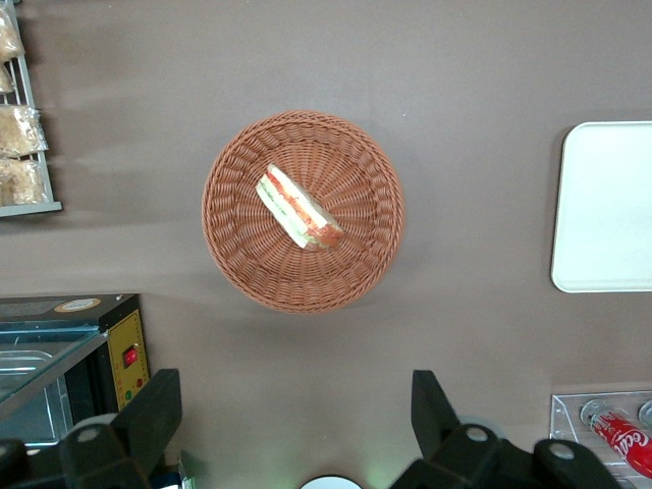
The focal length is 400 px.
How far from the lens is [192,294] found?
655mm

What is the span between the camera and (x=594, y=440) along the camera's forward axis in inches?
27.12

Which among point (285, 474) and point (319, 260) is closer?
point (319, 260)

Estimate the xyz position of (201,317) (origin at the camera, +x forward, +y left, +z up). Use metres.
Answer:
(0.662, 0.214, -0.113)

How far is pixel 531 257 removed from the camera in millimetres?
635

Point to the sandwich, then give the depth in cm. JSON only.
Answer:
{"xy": [299, 209], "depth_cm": 52.4}

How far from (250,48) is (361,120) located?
19.5cm

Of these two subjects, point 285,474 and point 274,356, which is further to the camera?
point 285,474

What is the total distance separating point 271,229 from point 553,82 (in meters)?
0.479

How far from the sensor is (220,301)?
656 mm

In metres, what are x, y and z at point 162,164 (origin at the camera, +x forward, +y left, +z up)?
(0.614, 0.260, 0.133)

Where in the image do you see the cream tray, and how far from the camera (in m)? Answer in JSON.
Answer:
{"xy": [607, 209], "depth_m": 0.616}

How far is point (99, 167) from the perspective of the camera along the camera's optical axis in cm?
61.6

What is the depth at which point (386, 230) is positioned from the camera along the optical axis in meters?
0.590

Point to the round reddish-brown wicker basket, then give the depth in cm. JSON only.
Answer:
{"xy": [229, 239], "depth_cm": 61.0}

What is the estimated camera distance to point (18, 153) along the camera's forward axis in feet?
1.911

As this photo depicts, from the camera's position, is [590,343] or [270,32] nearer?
[270,32]

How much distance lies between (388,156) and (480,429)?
540 millimetres

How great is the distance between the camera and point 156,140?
1.992ft

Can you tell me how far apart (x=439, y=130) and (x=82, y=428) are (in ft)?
1.943
